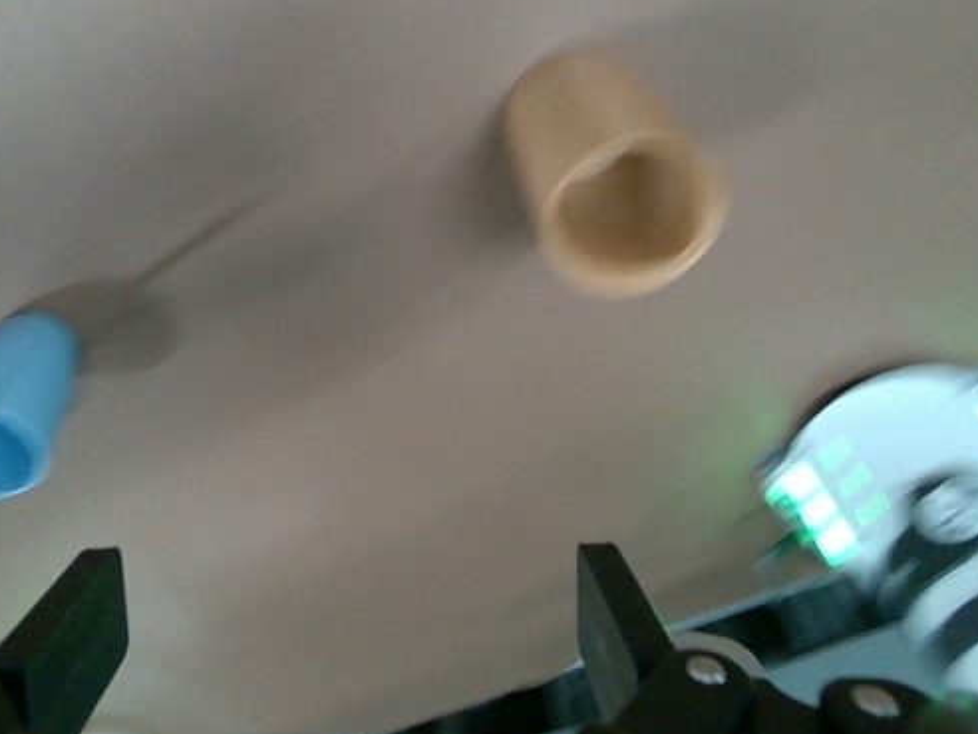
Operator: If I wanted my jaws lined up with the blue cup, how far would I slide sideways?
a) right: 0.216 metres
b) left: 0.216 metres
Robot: b)
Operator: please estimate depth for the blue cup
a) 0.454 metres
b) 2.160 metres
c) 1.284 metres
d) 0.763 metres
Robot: a)
